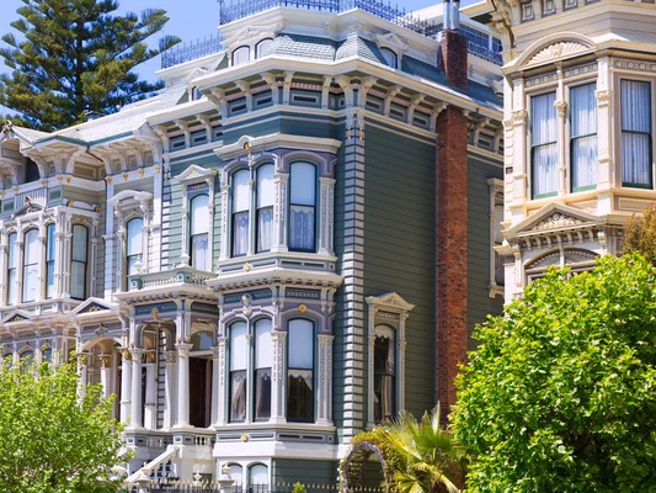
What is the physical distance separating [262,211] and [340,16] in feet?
19.3

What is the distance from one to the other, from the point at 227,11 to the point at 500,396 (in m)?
20.8

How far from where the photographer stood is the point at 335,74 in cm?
3497

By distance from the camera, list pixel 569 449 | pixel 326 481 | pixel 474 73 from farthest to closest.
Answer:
pixel 474 73 > pixel 326 481 > pixel 569 449

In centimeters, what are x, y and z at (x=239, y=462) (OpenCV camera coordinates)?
(-228, 555, 3420)

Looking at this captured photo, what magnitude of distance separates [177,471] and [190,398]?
11.9ft

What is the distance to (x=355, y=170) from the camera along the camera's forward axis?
35028 millimetres

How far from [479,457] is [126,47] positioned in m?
42.4

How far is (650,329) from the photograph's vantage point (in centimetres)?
2027

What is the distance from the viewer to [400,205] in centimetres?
3646

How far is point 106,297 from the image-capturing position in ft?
136

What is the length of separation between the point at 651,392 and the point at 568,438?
5.43 feet

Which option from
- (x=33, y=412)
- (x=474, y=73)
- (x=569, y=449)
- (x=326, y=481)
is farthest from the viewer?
(x=474, y=73)

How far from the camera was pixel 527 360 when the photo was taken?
67.5 feet

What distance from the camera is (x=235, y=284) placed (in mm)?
35044

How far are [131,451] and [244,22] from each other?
13.4 m

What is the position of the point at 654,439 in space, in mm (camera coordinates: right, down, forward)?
(4782, 2824, 19476)

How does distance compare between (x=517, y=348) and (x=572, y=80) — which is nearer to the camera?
(x=517, y=348)

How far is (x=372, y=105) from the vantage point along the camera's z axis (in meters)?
35.8

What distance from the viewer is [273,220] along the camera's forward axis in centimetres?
3476

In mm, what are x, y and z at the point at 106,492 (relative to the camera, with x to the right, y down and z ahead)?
(-4633, 5135, 27836)

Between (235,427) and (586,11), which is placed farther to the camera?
(235,427)

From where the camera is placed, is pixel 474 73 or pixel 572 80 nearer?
pixel 572 80
